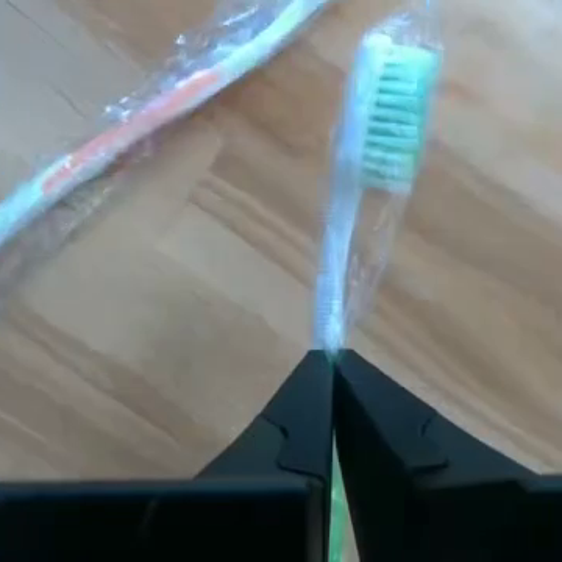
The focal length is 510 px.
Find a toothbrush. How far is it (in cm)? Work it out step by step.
Position in the image: (398, 55)
Edge pixels: (333, 167), (413, 184)
Apparent span = sqrt((413 - 333)**2 + (184 - 167)**2) = 82 px
True span ~ 2.5 cm
Distance = focal length * true span / apparent span = 510 * 2.5 / 82 = 15.5 cm
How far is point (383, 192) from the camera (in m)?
0.156
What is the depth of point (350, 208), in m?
0.155
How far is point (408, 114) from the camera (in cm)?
15.6
